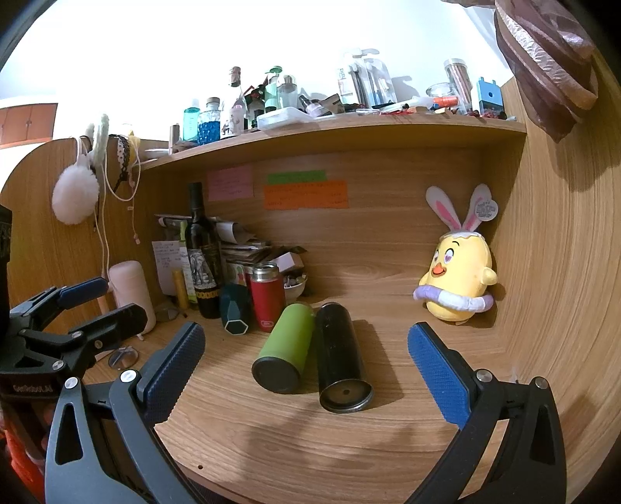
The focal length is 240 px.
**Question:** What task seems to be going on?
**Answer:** The robot seems to be getting ready to pick up or arrange items on the wooden desk.

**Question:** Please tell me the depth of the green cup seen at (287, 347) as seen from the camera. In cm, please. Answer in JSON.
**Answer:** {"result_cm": 30.1}

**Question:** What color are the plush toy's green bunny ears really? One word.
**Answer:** Pink

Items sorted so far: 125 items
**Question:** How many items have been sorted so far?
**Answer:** 125 items

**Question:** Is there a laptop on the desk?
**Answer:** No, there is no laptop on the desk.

